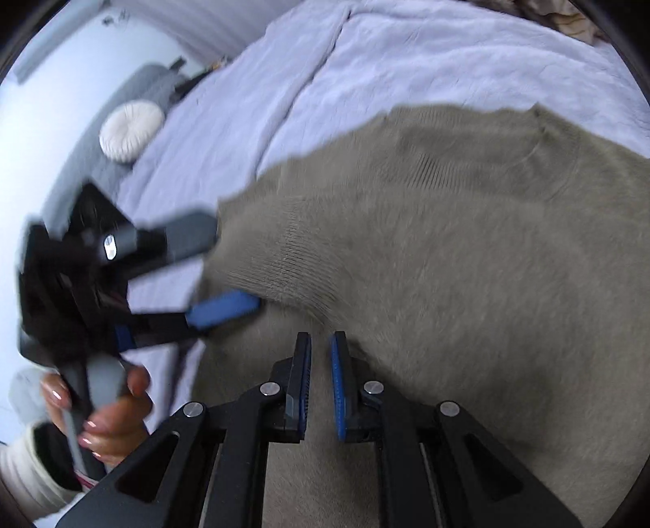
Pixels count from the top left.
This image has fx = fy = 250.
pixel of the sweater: [447, 284]
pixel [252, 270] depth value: 17.9 cm
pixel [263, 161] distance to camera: 26.6 cm
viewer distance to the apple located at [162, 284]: Apple not visible
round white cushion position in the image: [130, 130]
